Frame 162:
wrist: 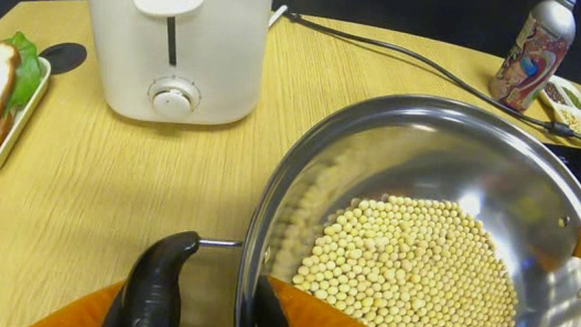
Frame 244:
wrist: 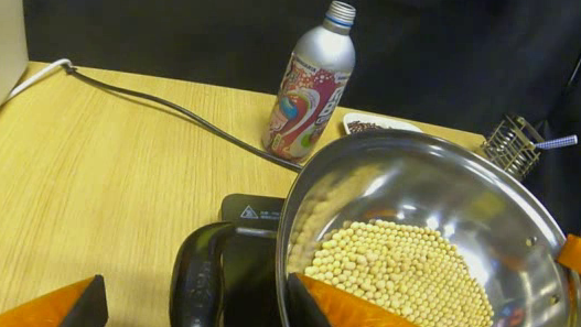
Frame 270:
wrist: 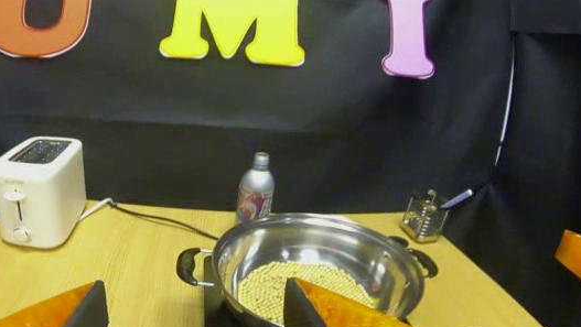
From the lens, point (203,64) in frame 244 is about 52.5 cm away.
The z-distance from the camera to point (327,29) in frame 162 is 37.6 cm.
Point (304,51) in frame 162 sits 34.6 cm from the camera.
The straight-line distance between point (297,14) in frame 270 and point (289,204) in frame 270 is 52.6 cm.
